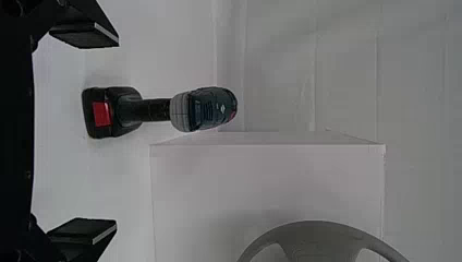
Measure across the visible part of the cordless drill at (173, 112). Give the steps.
True span ≈ 18.8 cm
Edges: (84, 112), (235, 112)
Span in the image = 235 − 84 = 151 px
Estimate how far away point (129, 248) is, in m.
0.372
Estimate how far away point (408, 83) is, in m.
0.879
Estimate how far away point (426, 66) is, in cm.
86.7
